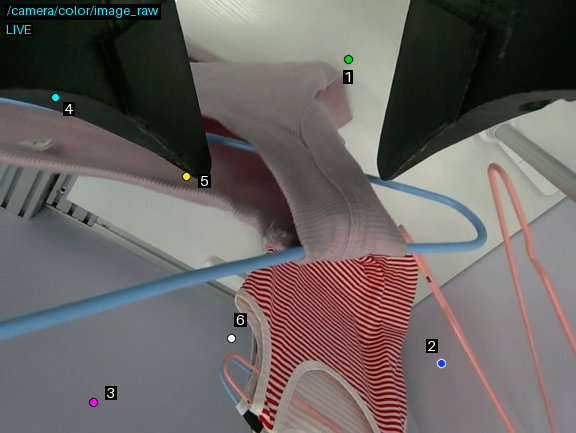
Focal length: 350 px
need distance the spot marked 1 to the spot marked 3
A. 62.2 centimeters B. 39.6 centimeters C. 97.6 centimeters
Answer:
A. 62.2 centimeters
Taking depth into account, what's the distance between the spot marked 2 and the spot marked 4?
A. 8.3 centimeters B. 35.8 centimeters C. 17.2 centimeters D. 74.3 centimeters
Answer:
D. 74.3 centimeters
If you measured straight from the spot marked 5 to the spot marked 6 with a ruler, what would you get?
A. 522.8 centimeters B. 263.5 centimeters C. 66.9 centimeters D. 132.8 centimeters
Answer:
C. 66.9 centimeters
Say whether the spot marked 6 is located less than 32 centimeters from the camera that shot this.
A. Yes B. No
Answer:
B. No
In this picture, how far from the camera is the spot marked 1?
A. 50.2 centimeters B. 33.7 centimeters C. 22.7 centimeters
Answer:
A. 50.2 centimeters
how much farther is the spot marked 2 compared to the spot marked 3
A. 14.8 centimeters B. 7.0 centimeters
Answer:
A. 14.8 centimeters
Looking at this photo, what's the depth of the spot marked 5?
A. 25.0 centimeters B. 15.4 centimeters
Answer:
B. 15.4 centimeters
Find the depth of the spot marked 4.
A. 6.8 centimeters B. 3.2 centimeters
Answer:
A. 6.8 centimeters
